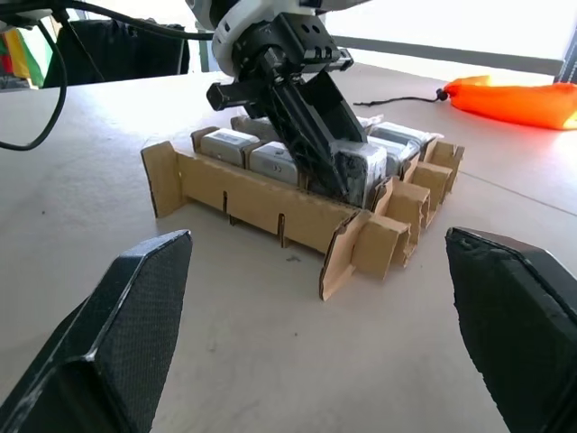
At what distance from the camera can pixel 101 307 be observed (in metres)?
0.062

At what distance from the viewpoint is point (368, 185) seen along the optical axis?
0.655 ft

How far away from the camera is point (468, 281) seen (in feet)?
0.283

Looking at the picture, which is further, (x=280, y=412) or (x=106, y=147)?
(x=106, y=147)

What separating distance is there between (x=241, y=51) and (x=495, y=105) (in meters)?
0.424

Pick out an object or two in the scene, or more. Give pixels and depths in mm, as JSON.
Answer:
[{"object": "tray wall", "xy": [253, 203], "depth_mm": 225}]

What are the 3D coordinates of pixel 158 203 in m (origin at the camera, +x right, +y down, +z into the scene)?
(-0.088, -0.009, 0.250)

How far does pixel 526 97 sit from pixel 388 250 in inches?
16.33

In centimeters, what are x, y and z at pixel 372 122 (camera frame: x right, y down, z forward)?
(7.1, -7.5, 28.4)

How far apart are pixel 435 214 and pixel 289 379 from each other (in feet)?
0.572

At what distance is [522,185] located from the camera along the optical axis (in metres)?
0.316

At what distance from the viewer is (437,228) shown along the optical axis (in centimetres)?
25.5

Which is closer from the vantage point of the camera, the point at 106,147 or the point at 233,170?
the point at 233,170

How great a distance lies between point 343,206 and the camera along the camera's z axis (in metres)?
0.197

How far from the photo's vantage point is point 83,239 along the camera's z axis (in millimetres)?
234

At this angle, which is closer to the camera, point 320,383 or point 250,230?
point 320,383

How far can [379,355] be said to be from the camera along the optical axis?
0.528 ft

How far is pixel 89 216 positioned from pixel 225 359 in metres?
0.164
